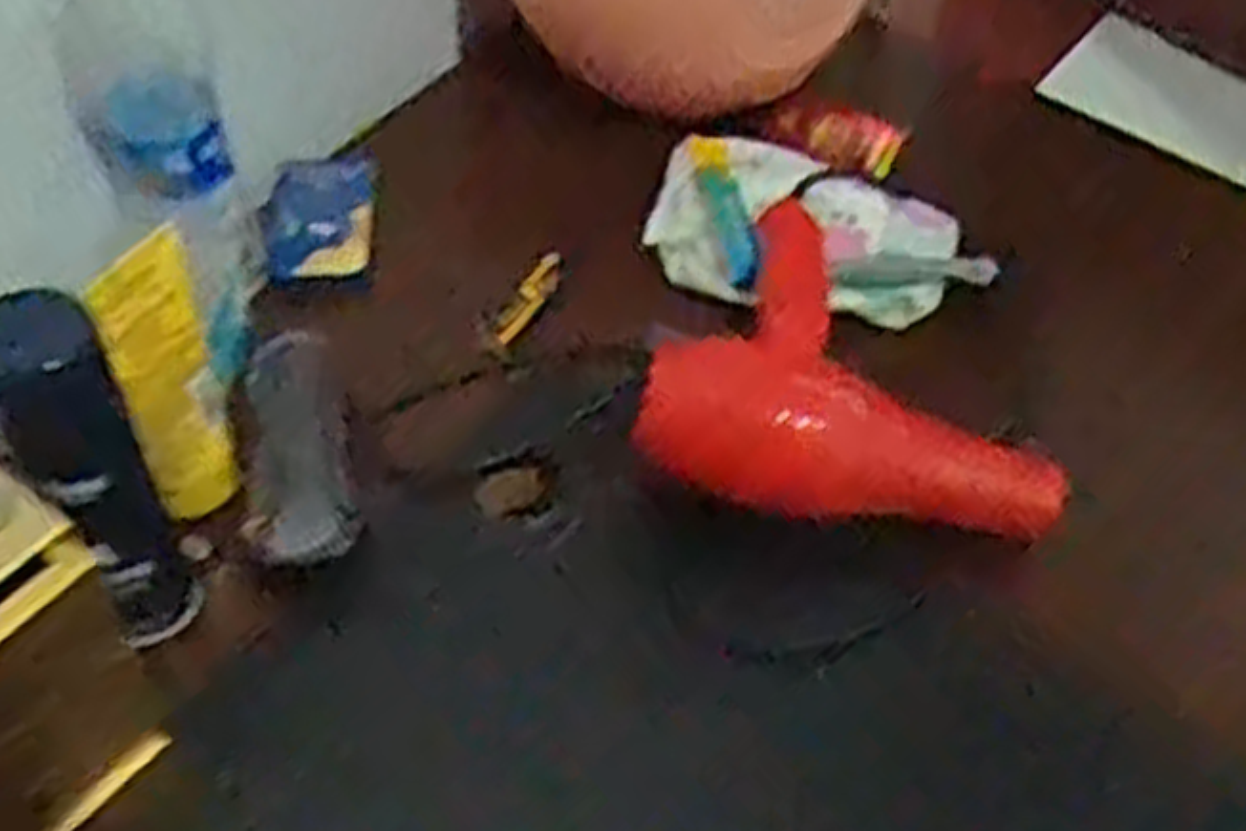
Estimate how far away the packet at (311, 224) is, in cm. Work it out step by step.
Opposite edges: (319, 159), (318, 281)
True size ≈ 7.2 cm
Size in the image = √((319 − 318)² + (281 − 159)²) = 122 px
Focal length ≈ 1520 px
Depth = focal length × true size ÷ size in the image = 1520 × 7.2 ÷ 122 = 89.7 cm
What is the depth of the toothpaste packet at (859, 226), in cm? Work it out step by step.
Opposite edges: (663, 170), (993, 282)
True size ≈ 20.5 cm
Size in the image = √((993 − 663)² + (282 − 170)²) = 348 px
Depth = focal length × true size ÷ size in the image = 1520 × 20.5 ÷ 348 = 89.5 cm
